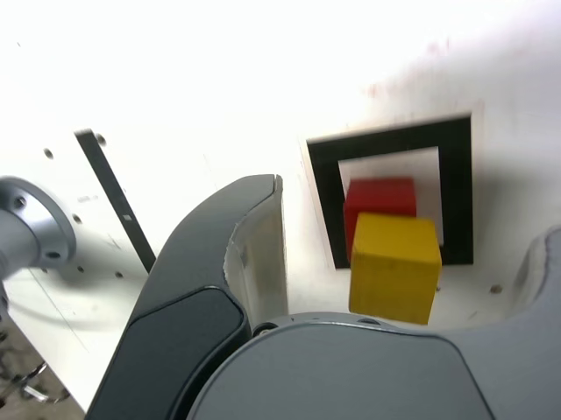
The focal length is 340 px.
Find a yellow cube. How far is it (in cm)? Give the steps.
Position in the image: (396, 264)
Edge pixels: (351, 261), (438, 273)
Size in the image = √((438 - 351)² + (273 - 261)²) = 88 px
Real size ≈ 4.0 cm
Depth = focal length × real size / size in the image = 340 × 4.0 / 88 = 15.5 cm
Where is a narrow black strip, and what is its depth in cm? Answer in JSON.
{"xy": [86, 137], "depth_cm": 27.9}
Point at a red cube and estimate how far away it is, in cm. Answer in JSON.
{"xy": [388, 196], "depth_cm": 20.2}
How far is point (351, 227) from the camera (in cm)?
20.5
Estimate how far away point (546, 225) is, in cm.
21.0
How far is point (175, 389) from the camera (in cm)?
5.7
